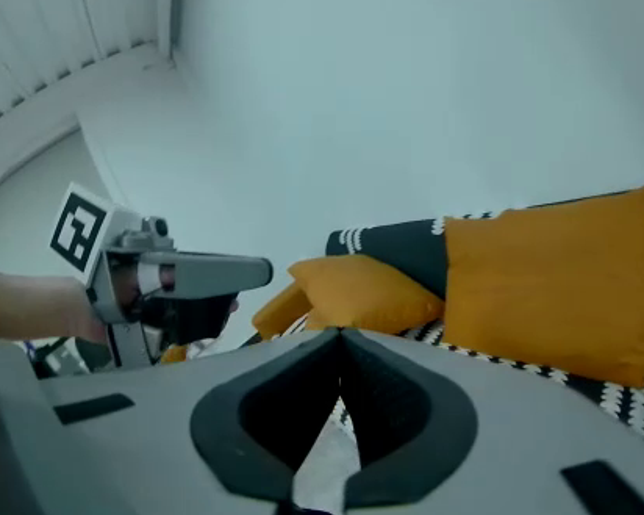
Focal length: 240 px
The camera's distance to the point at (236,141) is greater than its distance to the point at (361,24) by 111.5 cm.
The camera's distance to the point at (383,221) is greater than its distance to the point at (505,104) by 60.8 cm.
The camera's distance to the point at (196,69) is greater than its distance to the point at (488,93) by 102.1 cm.
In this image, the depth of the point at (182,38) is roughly 129.1 cm.
